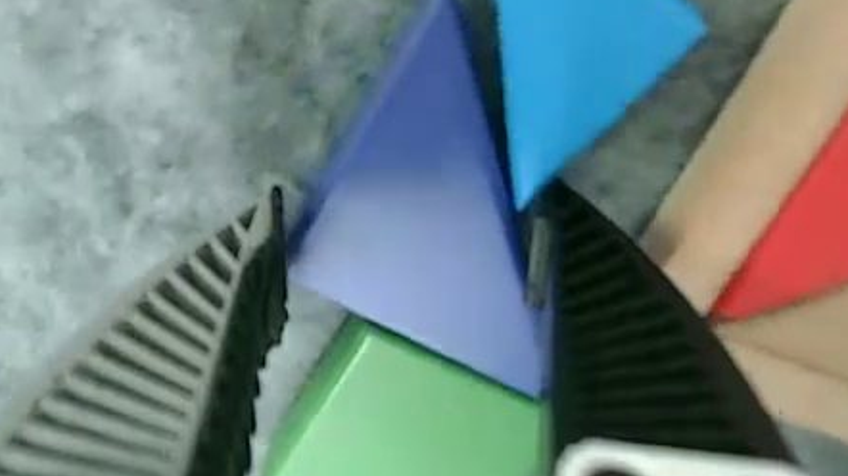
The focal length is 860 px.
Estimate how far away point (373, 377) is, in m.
0.12
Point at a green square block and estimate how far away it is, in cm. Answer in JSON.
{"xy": [403, 448], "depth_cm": 12.8}
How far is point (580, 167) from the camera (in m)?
0.12
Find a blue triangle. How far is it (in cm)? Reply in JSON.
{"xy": [591, 25], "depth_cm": 10.5}
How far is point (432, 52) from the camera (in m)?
0.11
